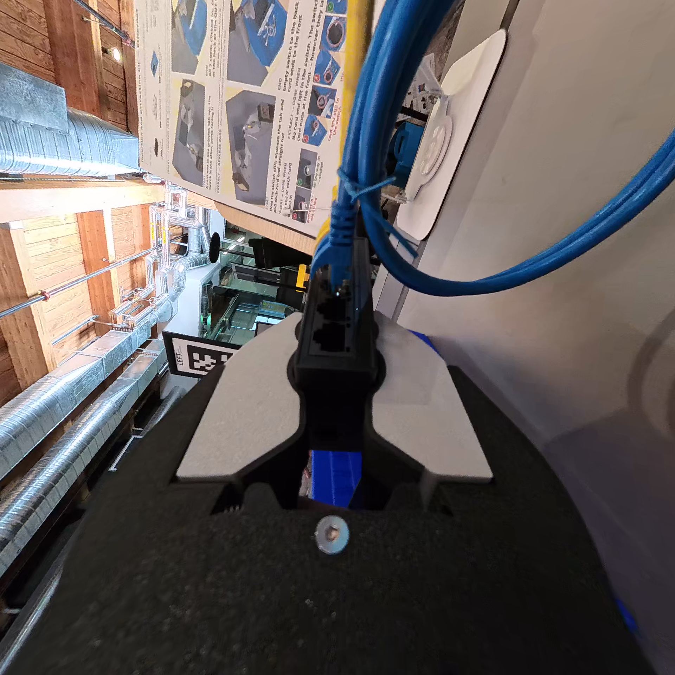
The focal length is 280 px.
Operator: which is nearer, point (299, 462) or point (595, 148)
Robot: Going with point (299, 462).
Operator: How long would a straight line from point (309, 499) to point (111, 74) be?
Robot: Best guess: 5551mm.
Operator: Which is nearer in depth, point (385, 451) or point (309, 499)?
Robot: It looks like point (385, 451) is nearer.
